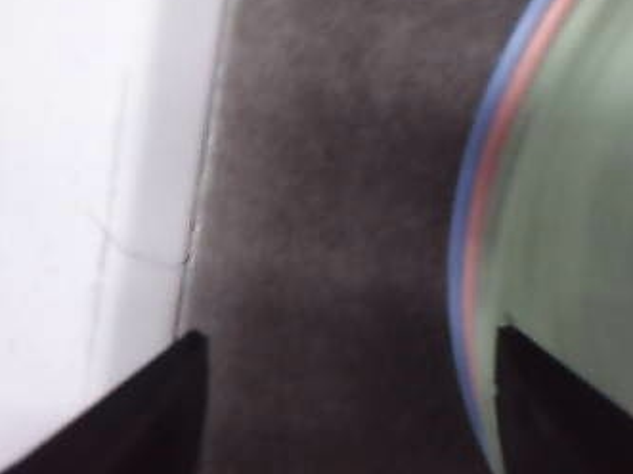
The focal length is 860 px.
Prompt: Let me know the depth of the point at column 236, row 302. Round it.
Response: 0.19m

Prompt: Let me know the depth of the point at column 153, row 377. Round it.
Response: 0.11m

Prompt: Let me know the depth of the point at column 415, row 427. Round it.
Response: 0.20m

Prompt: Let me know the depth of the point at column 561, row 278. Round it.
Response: 0.16m

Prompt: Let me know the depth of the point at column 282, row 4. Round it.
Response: 0.17m

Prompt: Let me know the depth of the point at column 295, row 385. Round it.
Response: 0.20m

